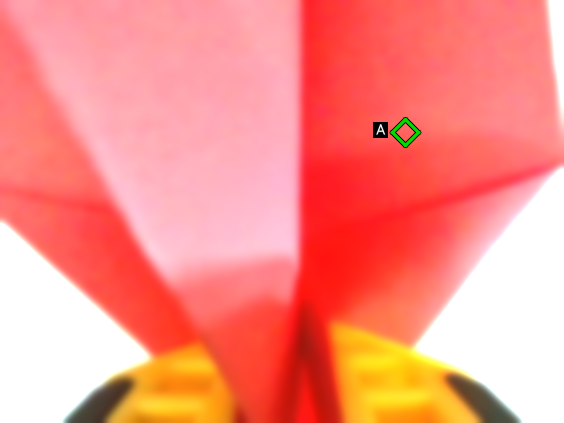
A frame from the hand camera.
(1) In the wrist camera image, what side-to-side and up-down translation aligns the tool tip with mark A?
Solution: 25 mm right and 55 mm up to line up with mark A.
